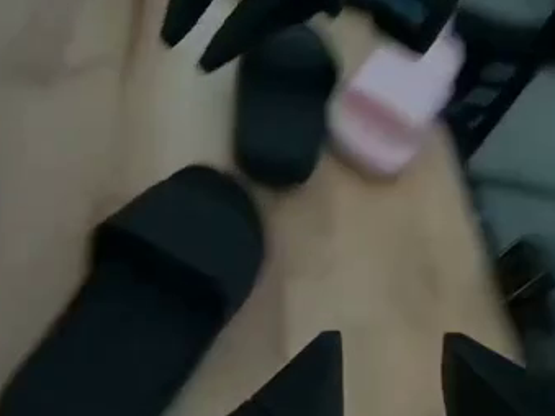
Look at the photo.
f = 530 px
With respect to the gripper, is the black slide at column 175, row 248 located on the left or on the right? Left.
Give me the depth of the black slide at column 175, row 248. About 13.0 inches.
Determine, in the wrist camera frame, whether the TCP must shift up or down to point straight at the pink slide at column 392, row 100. Up.
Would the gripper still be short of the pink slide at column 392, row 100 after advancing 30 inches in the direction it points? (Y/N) N.
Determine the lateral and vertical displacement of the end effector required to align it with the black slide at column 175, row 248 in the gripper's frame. 4.6 inches to the left; 1.8 inches down.
